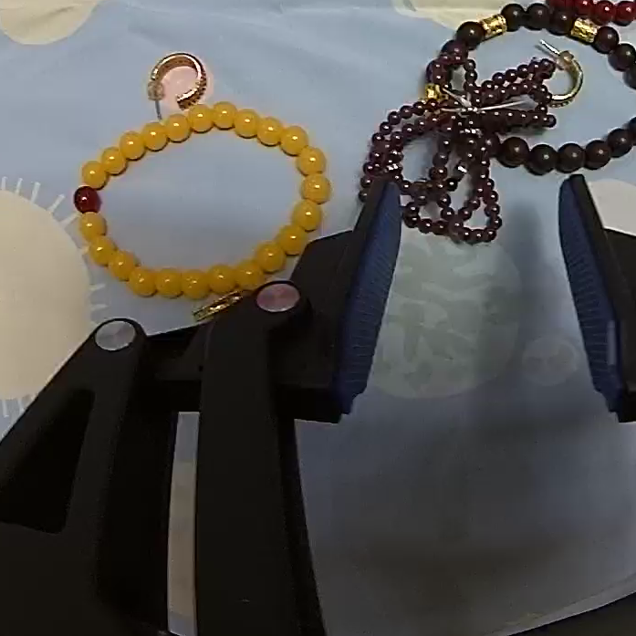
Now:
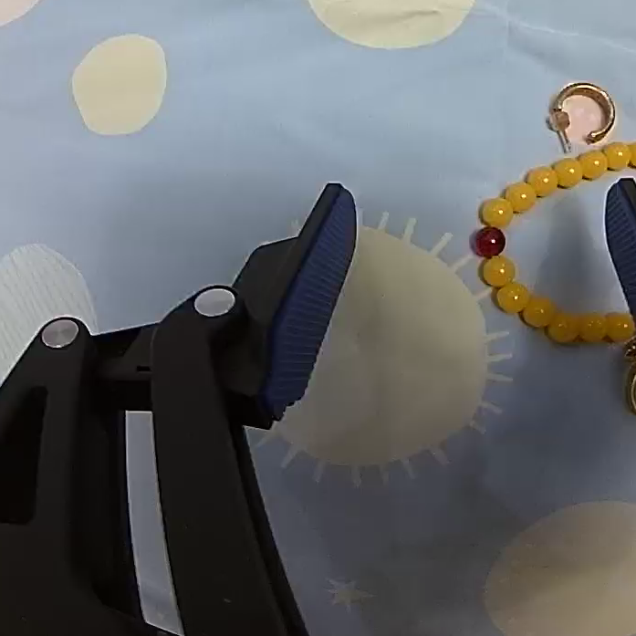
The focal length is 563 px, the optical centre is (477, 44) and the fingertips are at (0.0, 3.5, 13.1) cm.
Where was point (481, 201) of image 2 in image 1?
[84, 165]
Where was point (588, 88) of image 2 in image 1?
[184, 57]
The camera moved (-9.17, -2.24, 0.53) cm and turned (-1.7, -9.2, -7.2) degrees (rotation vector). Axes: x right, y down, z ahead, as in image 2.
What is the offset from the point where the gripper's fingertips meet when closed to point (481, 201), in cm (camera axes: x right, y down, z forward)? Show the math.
Same point in image 1: (84, 165)
Lens distortion: too large to triangulate
Estimated depth: about 13.9 cm
Right of the camera = (x - centre x) * depth / focal length = (481 - 477) * 13.9 / 563 = 0.1 cm
Down from the camera = (y - centre y) * depth / focal length = (201 - 44) * 13.9 / 563 = 3.9 cm
From the fingertips = (right, down, depth) - fingertips = (0.1, 3.9, 13.9) - (0.0, 3.5, 13.1) = (0.1, 0.4, 0.8) cm
Between the fingers? maybe
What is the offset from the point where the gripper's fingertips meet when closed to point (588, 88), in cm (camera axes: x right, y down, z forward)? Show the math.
Same point in image 1: (184, 57)
Lens distortion: too large to triangulate
Estimated depth: about 15.6 cm
Right of the camera = (x - centre x) * depth / focal length = (588 - 477) * 15.6 / 563 = 3.1 cm
Down from the camera = (y - centre y) * depth / focal length = (88 - 44) * 15.6 / 563 = 1.2 cm
From the fingertips = (right, down, depth) - fingertips = (3.1, 1.2, 15.6) - (0.0, 3.5, 13.1) = (3.1, -2.3, 2.5) cm
Between the fingers? no
